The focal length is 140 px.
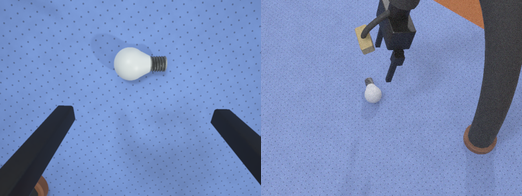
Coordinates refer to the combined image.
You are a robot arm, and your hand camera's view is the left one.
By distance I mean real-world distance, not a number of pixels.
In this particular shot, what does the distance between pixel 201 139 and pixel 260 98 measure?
13.5 centimetres

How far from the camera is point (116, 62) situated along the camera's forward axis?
0.217 meters

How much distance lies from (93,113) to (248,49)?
30.4cm

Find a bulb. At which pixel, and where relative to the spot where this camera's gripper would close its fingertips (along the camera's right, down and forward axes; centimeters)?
(137,63), offset (0.1, -6.2, 9.9)

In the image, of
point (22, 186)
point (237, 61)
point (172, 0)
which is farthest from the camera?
point (237, 61)

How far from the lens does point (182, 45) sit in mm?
254

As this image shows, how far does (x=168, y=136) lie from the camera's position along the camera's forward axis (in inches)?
11.46

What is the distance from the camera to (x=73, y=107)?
0.894 ft

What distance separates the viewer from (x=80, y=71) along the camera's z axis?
25.8 centimetres

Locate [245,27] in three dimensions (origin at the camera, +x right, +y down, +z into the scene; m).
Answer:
(0.201, -0.123, 0.251)

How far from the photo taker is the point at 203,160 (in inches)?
12.06

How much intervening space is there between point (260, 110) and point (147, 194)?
0.290 metres

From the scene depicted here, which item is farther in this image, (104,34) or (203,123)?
(203,123)

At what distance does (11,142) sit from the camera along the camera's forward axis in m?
0.284

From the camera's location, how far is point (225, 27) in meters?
0.250

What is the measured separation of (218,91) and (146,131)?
0.158 metres

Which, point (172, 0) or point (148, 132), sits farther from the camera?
point (148, 132)

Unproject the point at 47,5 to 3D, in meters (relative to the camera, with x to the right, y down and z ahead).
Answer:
(-0.135, -0.150, 0.234)
